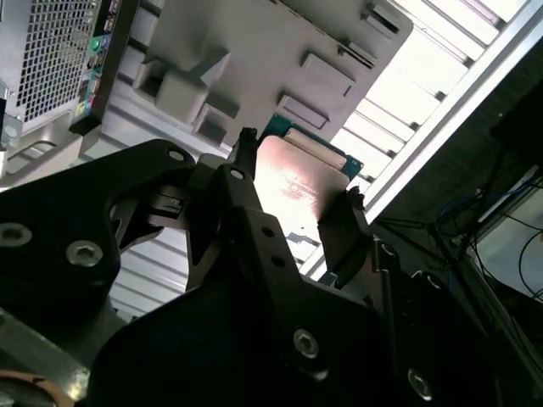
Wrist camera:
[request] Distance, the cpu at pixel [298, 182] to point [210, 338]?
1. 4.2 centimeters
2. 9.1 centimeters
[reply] 2
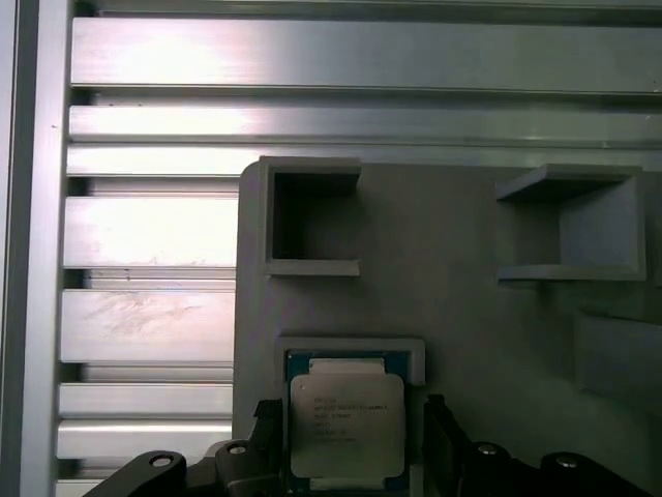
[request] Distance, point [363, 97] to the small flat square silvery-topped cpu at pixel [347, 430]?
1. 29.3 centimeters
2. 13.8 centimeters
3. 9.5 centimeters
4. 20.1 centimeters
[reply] 2
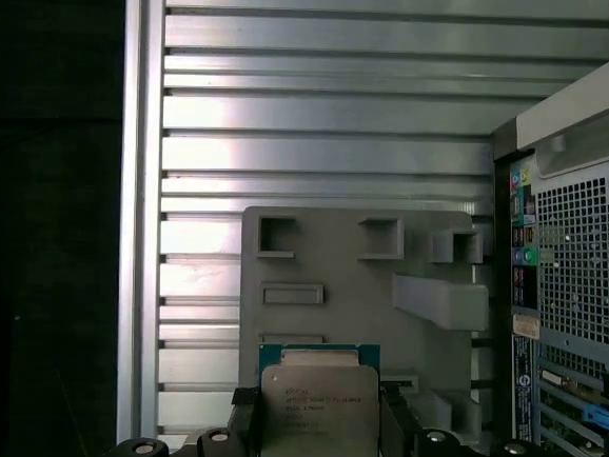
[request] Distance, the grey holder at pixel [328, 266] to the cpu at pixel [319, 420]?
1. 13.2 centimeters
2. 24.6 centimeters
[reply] 2
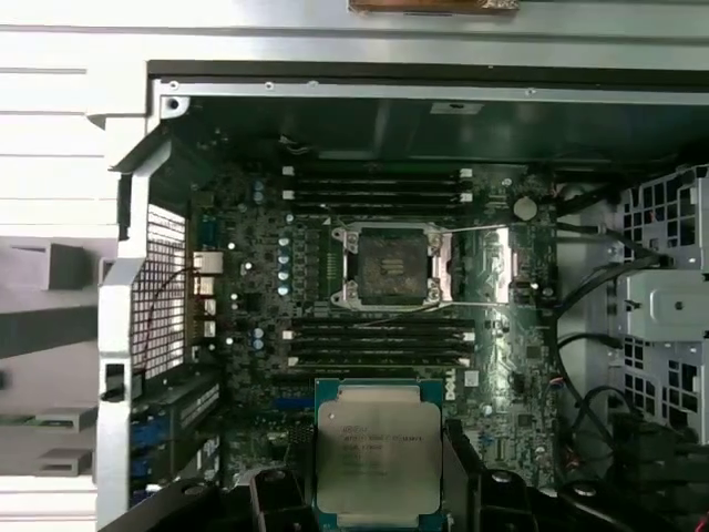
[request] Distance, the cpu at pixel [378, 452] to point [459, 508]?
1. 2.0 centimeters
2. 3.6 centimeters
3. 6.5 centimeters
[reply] 2
